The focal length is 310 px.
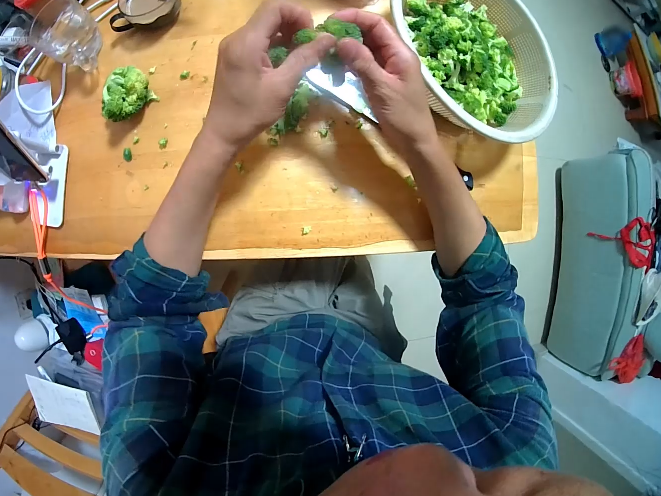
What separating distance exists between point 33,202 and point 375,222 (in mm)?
451

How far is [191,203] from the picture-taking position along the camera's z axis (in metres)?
0.239

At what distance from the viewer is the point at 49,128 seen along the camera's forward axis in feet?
0.825

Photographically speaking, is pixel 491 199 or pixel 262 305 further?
pixel 262 305

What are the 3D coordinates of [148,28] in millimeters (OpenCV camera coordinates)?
(-223, -278, 264)

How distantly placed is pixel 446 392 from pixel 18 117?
0.611m

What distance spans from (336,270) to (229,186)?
265 millimetres

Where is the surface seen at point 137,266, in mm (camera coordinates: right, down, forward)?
(-180, 21, 249)

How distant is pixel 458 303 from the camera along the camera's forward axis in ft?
1.110

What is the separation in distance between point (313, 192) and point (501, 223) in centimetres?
27.1

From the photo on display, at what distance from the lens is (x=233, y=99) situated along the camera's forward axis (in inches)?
7.34

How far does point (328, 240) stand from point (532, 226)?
1.072 feet

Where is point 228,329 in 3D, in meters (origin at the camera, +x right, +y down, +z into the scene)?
(-0.173, 0.146, 0.504)

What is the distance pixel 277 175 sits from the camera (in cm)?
33.0

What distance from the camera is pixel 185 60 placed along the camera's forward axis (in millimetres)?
286

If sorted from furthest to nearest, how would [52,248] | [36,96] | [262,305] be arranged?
[262,305], [52,248], [36,96]

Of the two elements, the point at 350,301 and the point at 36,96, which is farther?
the point at 350,301

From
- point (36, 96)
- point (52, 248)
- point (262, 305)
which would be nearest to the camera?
point (36, 96)

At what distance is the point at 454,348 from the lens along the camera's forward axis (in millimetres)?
345

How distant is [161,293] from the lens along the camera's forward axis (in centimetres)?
26.3

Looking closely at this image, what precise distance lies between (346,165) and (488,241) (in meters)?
0.184

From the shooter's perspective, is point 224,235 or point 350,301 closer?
point 224,235

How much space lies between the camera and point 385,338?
54.5 centimetres
